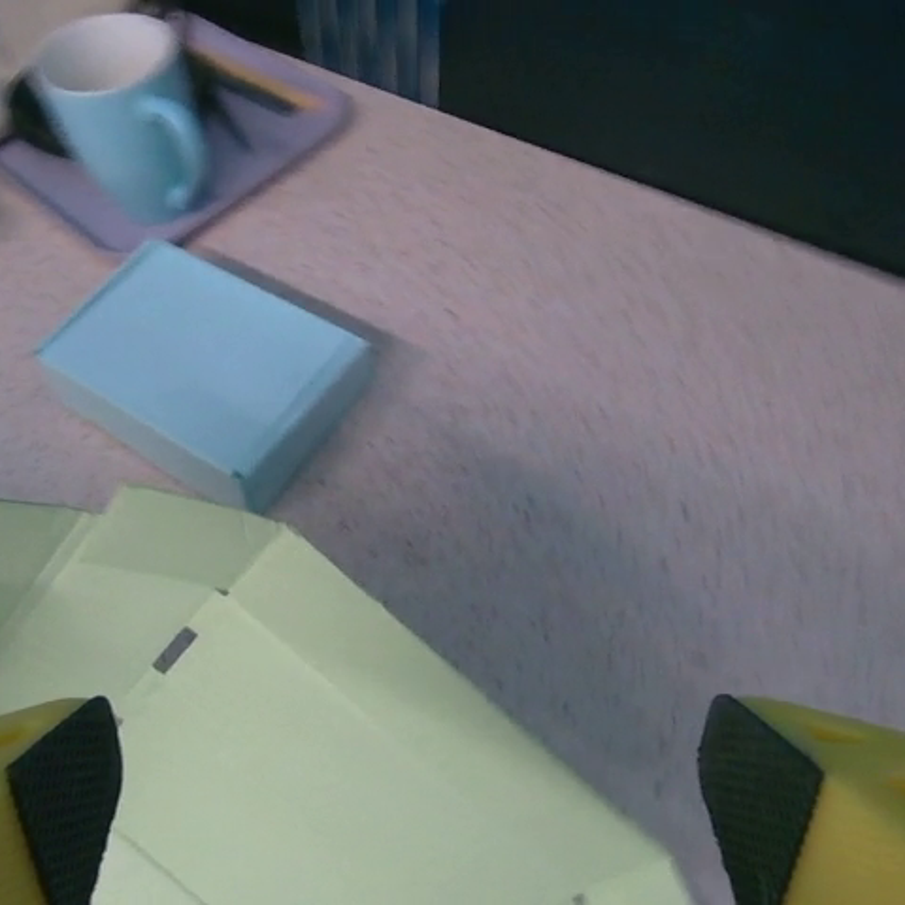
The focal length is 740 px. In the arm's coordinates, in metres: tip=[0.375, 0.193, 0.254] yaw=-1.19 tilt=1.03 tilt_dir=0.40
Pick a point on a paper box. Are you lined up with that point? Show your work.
Paper box: pixel (313, 758)
Where the gripper would land if it went straight down: (426, 848)
Offset right in the picture ≈ -0.034 m
Offset up in the picture ≈ 0.025 m
Picture right, in the arm's axes = (cos(yaw), sin(yaw)) = (cos(-1.19), sin(-1.19)) = (0.372, -0.928)
Picture up, in the arm's axes = (-sin(yaw), cos(yaw)) = (0.928, 0.372)
Move = offset right * picture right + offset up * picture up = -0.034 * (0.372, -0.928) + 0.025 * (0.928, 0.372) = (0.011, 0.041) m
New position = tip + move = (0.375, 0.193) + (0.011, 0.041) = (0.386, 0.234) m
Distance to move = sqrt(0.011^2 + 0.041^2) = 0.042 m
Lined up (within 0.02 m)? 0.042 >= 0.02, so no
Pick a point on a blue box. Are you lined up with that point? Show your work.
Blue box: pixel (213, 376)
Where the gripper would land if it went straight down: (426, 848)
Offset right in the picture ≈ -0.105 m
Offset up in the picture ≈ 0.221 m
Picture right, in the arm's axes = (cos(yaw), sin(yaw)) = (cos(-1.19), sin(-1.19)) = (0.372, -0.928)
Picture up, in the arm's axes = (-sin(yaw), cos(yaw)) = (0.928, 0.372)
Move = offset right * picture right + offset up * picture up = -0.105 * (0.372, -0.928) + 0.221 * (0.928, 0.372) = (0.166, 0.180) m
New position = tip + move = (0.375, 0.193) + (0.166, 0.180) = (0.541, 0.373) m
Distance to move = sqrt(0.166^2 + 0.180^2) = 0.245 m
Lined up (within 0.02 m)? 0.245 >= 0.02, so no
